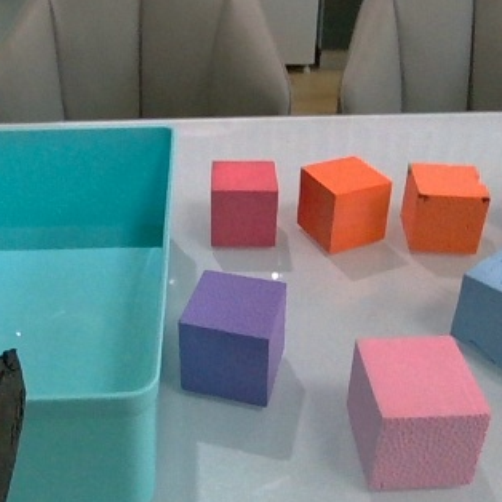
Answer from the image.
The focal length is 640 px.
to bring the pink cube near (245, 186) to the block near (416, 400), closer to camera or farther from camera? closer
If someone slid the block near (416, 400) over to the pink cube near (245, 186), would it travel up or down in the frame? up
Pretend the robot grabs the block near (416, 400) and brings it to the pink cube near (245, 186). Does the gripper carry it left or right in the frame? left
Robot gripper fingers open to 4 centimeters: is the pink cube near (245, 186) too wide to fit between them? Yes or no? yes
